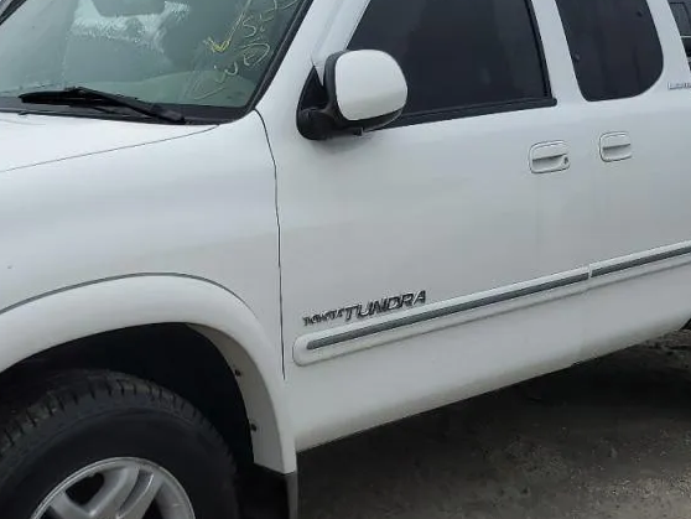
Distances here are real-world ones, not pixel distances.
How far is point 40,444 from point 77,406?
13 centimetres

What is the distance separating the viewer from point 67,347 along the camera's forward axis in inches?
114

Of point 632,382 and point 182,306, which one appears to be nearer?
point 182,306

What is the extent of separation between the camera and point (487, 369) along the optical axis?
3.88 m

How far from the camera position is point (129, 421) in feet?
9.34

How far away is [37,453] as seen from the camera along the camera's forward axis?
2.69m

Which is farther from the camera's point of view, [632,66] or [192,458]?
[632,66]

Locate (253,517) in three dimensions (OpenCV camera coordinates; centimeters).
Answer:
(-24, 68, 337)

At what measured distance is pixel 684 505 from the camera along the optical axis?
15.3ft

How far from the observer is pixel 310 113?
328 centimetres

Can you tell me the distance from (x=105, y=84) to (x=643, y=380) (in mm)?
3505

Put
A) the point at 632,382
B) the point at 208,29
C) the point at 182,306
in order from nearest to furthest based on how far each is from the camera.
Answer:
the point at 182,306
the point at 208,29
the point at 632,382

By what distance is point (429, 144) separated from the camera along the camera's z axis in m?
3.62

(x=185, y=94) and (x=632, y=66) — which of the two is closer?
(x=185, y=94)

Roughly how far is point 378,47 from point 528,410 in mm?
2472

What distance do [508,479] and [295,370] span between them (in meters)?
1.80

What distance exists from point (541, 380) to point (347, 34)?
9.89ft

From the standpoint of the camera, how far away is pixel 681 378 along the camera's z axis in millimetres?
6242

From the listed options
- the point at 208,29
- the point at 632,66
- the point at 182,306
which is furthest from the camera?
the point at 632,66

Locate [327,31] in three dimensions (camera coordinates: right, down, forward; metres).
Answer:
(-0.05, -0.61, 3.45)

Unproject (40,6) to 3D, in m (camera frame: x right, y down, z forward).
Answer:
(-1.02, -0.85, 4.24)

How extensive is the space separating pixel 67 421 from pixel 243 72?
43.8 inches

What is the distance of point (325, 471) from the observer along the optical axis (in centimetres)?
486
